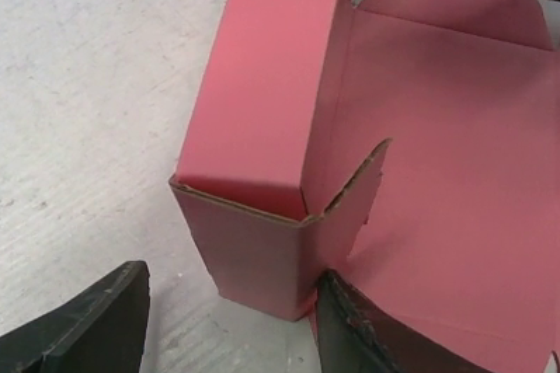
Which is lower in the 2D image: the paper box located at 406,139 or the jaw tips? The jaw tips.
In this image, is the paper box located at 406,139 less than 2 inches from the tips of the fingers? No.
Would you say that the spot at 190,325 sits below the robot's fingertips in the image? Yes.
